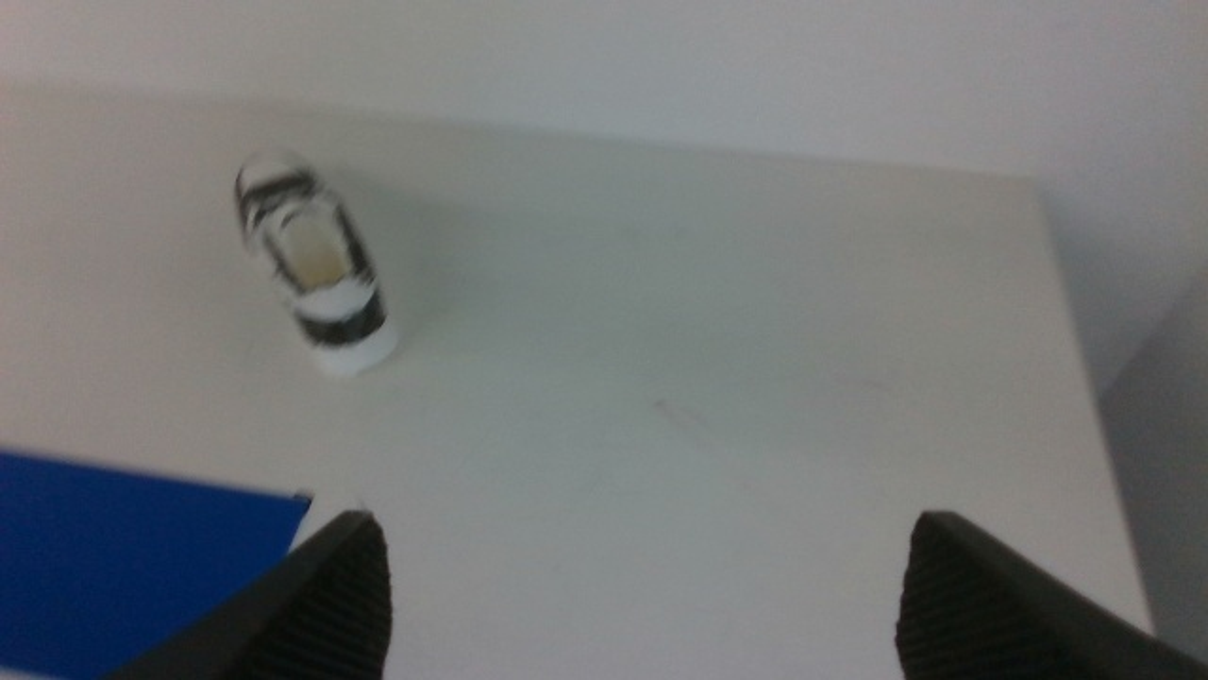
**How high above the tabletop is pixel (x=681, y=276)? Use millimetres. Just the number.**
0

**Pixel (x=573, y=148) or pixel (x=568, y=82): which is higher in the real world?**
pixel (x=568, y=82)

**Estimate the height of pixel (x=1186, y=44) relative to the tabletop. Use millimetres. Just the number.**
103

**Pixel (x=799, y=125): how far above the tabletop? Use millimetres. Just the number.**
20

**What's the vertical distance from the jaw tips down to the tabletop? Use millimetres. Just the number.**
261

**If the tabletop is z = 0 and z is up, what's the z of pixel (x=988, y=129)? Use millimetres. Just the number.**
31

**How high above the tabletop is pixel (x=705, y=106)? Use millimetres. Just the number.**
28

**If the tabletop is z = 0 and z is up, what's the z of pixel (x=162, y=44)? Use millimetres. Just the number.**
31

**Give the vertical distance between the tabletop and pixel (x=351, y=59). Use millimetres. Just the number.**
36

